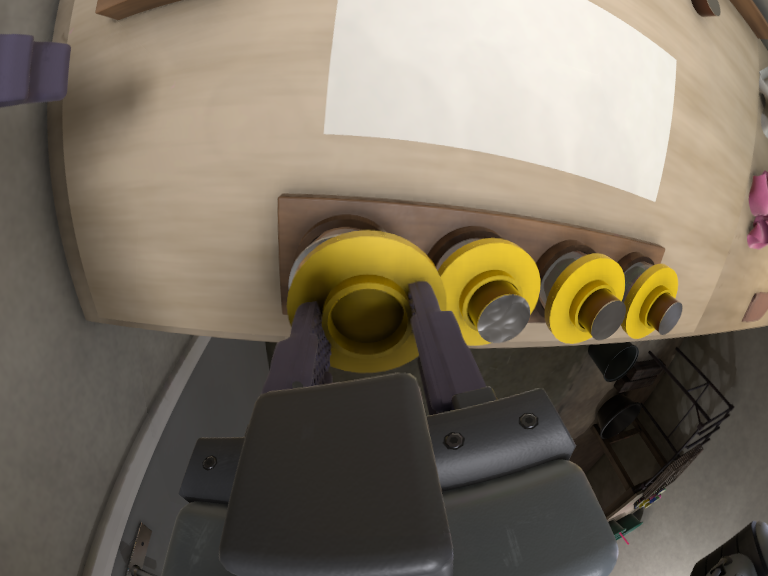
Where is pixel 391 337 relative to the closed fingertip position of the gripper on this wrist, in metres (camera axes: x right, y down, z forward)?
(0.012, 0.012, 0.007)

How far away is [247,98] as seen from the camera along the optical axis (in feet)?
0.609

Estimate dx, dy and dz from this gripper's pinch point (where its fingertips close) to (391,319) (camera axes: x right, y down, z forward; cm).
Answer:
(1.2, 0.2, 0.4)

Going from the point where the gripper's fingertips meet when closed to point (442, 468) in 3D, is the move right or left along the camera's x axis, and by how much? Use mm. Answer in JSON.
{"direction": "right", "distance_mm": 20}

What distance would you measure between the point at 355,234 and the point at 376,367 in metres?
0.078

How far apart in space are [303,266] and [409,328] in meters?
0.059

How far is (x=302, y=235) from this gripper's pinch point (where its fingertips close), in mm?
99

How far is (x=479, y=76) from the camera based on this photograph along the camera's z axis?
190mm

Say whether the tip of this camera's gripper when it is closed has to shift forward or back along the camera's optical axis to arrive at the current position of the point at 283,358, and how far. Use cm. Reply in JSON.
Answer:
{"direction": "back", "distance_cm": 4.4}

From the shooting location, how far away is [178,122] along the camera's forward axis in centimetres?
18.5

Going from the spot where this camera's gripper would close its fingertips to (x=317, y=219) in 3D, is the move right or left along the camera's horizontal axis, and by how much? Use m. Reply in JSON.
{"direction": "left", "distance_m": 0.039}

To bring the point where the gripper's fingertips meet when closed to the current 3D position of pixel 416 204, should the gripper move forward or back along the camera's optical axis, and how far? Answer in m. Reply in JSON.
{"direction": "forward", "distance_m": 0.064}

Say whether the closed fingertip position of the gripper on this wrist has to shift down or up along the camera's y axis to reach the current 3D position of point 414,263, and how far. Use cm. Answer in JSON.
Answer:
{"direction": "up", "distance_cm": 2.5}

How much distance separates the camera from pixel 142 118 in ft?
0.580

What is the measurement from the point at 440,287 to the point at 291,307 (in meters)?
0.075

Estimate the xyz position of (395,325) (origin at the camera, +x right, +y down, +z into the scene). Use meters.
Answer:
(0.006, 0.020, 0.164)

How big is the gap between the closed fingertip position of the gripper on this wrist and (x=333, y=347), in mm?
28

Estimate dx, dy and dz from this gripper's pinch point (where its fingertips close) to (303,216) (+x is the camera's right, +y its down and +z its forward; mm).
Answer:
(-49, -65, 60)

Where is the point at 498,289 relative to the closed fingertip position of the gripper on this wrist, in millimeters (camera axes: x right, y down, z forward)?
(78, -13, 28)

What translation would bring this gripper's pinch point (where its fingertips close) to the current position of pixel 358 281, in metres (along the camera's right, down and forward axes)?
(-0.003, -0.017, -0.015)
